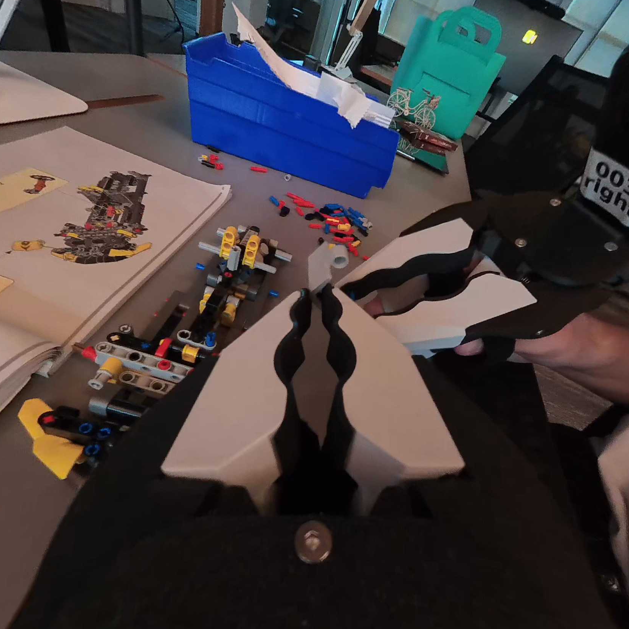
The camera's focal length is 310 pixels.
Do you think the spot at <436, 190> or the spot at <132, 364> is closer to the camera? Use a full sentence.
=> Between the spot at <436, 190> and the spot at <132, 364>, the lens is nearest to the spot at <132, 364>.
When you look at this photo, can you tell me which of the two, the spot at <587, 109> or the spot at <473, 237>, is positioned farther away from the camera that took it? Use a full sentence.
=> Ranking the spot at <587, 109> and the spot at <473, 237> by depth, the farther comes out as the spot at <587, 109>.
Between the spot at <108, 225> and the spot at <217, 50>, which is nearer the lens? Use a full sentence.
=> Looking at the spot at <217, 50> and the spot at <108, 225>, the camera sits closer to the spot at <108, 225>.
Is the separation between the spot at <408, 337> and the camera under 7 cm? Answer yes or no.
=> no
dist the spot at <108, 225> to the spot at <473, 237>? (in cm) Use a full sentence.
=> Taking depth into account, the spot at <108, 225> and the spot at <473, 237> are 28.6 cm apart.
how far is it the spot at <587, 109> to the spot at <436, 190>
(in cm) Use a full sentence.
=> The segment joining the spot at <587, 109> and the spot at <436, 190> has a length of 74.1 cm.
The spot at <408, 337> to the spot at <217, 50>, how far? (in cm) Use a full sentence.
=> A straight line from the spot at <408, 337> to the spot at <217, 50> would be 56.5 cm long.
